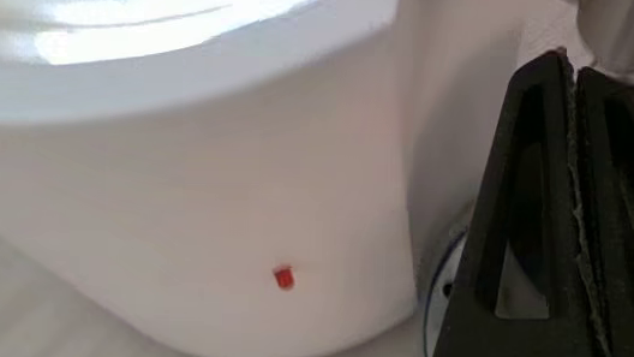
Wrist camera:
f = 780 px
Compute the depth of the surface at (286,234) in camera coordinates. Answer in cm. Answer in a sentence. The surface at (286,234) is at a depth of 21.9 cm.
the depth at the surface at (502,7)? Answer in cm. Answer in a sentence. The surface at (502,7) lies at roughly 22.0 cm from the camera.
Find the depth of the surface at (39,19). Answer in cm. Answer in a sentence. From where the picture was taken, the surface at (39,19) is about 15.6 cm away.
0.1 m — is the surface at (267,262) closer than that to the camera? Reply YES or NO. NO
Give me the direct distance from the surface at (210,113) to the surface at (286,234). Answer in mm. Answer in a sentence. As the crow flies, the surface at (210,113) to the surface at (286,234) is 67 mm.
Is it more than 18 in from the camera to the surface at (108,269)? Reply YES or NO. NO
